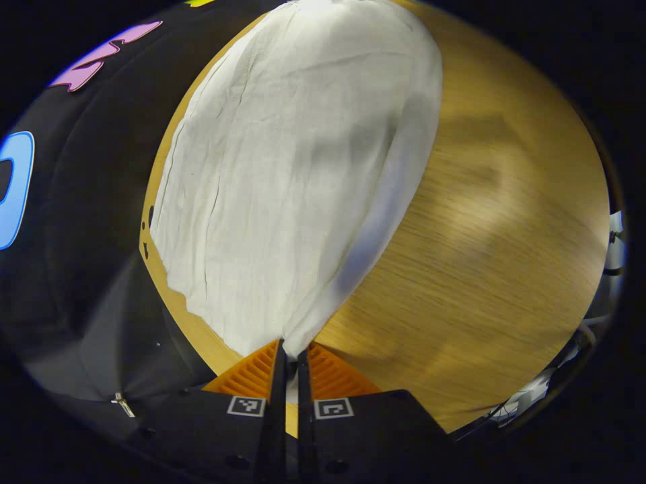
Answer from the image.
Prompt: Need to know the nearer one: the wooden table near <476, 222> or the spot at pixel <350, 325>. Answer in JSON.
Response: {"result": "wooden table near <476, 222>"}

Prompt: For the spot at pixel <303, 88> and the spot at pixel <420, 384>, whose distance to the camera is larger? Answer in JSON.
Response: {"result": "spot at pixel <303, 88>"}

Prompt: Report the depth value at the spot at pixel <448, 263>. (Unit: cm) Answer in JSON.
Response: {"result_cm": 9.0}

Prompt: I want to know how far the spot at pixel <391, 353> is from the camera. (Unit: cm) Answer in JSON.
Response: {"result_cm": 10.2}

Prompt: Range to the spot at pixel <407, 223>? (Unit: cm) Answer in JSON.
Response: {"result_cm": 10.2}

Prompt: From the camera, how far is the spot at pixel <231, 183>? (Unit: cm) Answer in JSON.
Response: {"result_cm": 17.8}

